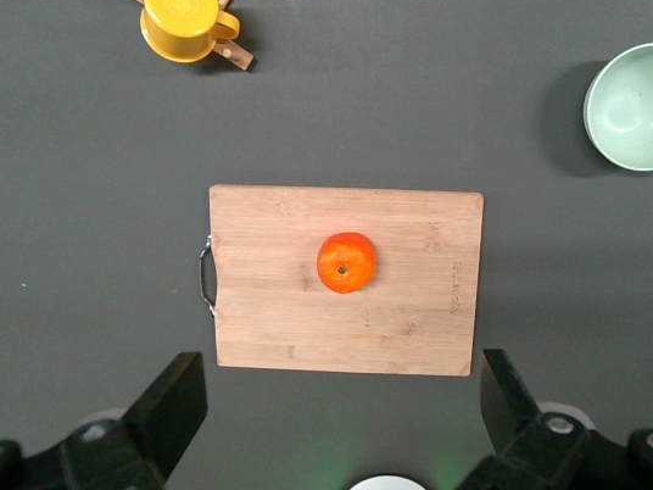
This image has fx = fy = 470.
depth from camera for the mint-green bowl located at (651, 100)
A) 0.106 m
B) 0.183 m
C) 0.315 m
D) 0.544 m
D
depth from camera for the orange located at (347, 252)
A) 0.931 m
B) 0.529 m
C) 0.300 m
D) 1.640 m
B
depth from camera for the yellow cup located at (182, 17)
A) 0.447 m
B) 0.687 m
A
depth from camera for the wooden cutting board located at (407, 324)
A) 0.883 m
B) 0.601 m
B
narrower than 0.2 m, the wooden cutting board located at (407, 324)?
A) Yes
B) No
B
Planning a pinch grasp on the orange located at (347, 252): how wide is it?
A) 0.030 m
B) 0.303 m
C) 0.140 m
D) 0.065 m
D
